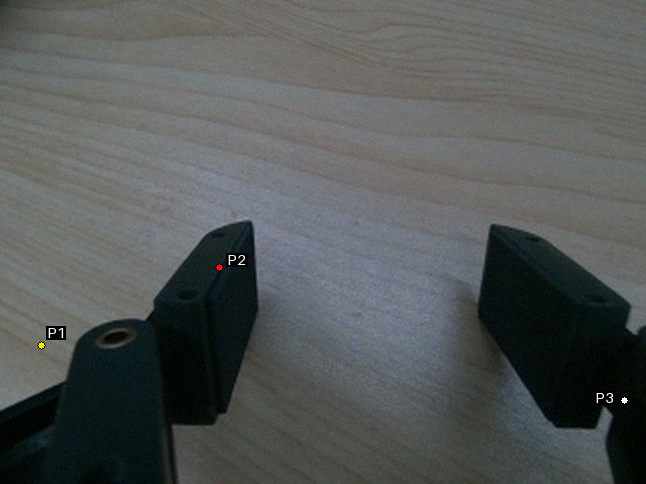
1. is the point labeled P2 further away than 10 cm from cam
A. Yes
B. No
B.
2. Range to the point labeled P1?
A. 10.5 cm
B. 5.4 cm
A.
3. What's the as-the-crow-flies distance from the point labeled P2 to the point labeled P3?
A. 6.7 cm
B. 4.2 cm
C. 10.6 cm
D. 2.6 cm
A.
